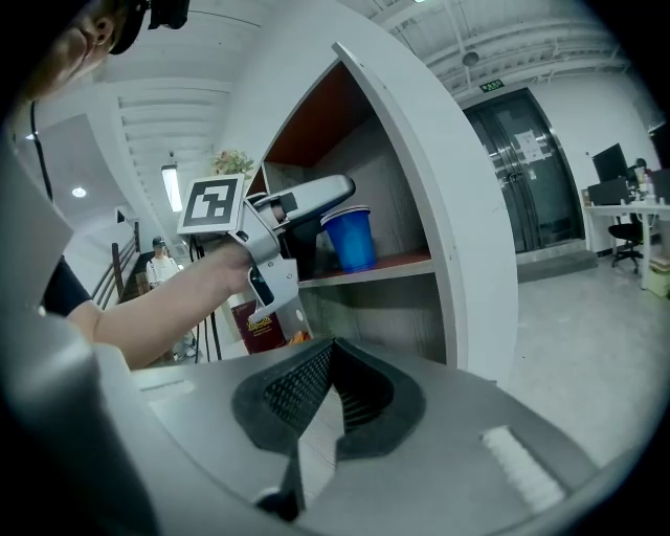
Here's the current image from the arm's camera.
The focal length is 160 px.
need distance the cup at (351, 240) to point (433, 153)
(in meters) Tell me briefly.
The estimated distance from point (433, 153) to the cup at (351, 240) is 0.207 m.
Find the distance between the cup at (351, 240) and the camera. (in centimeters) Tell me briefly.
In this image, the depth of the cup at (351, 240) is roughly 20.8 cm.
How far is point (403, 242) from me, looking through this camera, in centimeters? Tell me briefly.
In camera coordinates, point (403, 242) has a depth of 26.8 cm.
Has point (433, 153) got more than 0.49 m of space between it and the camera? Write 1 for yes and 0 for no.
0
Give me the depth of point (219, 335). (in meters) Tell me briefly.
Point (219, 335) lies at roughly 1.045 m from the camera.
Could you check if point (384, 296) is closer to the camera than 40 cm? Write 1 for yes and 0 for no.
1
